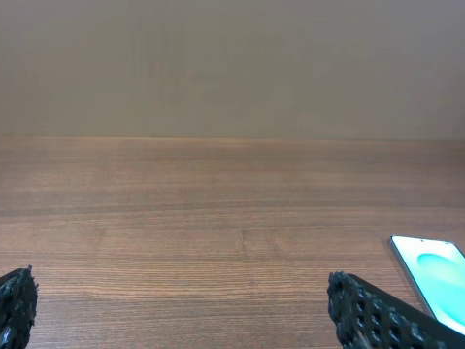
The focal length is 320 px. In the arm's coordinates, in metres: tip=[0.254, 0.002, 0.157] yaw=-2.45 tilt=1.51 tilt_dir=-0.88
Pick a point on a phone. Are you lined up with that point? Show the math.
Phone: pixel (458, 297)
Where the gripper would land if lowered vertically: below the image
Error right in the image ≈ 0.261 m
Error up in the image ≈ 0.135 m
Image right, in the arm's axes = (cos(yaw), sin(yaw)) = (cos(-2.45), sin(-2.45)) = (-0.770, -0.638)
Image up, in the arm's axes = (-sin(yaw), cos(yaw)) = (0.638, -0.770)
Move = error right × image right + error up × image up = 0.261 × (-0.770, -0.638) + 0.135 × (0.638, -0.770) = (-0.115, -0.270) m
New position = tip + move = (0.254, 0.002) + (-0.115, -0.270) = (0.139, -0.268) m
Distance to move = √((-0.115)² + (-0.270)²) = 0.293 m
Lined up (within 0.02 m)? 0.293 ≥ 0.02, so no
